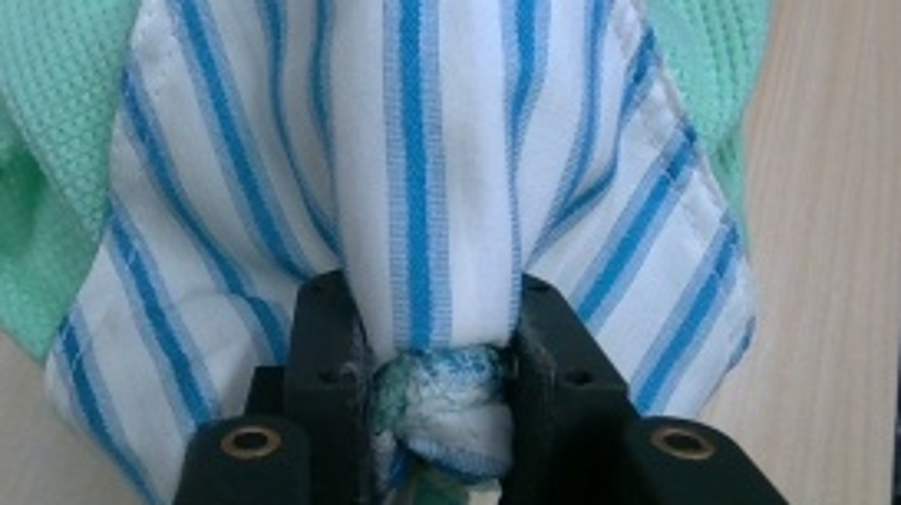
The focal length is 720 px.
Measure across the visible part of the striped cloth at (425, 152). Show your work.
True size ~ 9.1 cm
Edge pixels: (110, 208), (683, 108)
Size in the image = sqrt((683 - 110)**2 + (208 - 108)**2) = 582 px
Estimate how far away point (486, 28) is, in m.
0.086
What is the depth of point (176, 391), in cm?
9.9
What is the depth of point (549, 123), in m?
0.092
